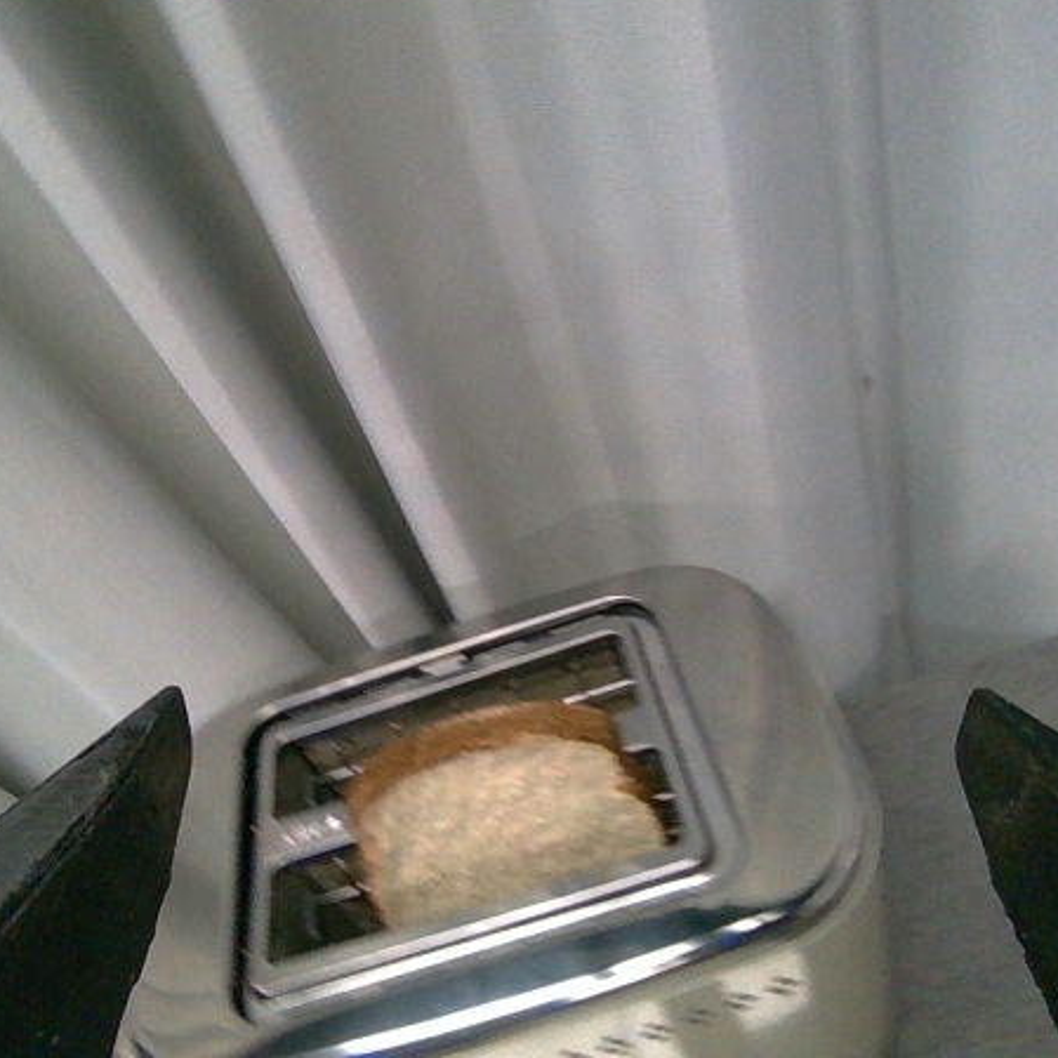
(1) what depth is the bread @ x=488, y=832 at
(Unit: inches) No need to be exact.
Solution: About 12 in from the camera.
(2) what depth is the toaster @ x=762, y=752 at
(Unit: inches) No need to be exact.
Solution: About 12 in from the camera.
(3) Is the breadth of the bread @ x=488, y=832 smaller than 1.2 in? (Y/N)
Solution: N
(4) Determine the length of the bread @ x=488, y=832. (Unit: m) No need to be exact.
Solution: 0.10 m, roughly.
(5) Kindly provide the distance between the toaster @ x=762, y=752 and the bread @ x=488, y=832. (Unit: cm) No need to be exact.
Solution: They're about 9 cm apart.
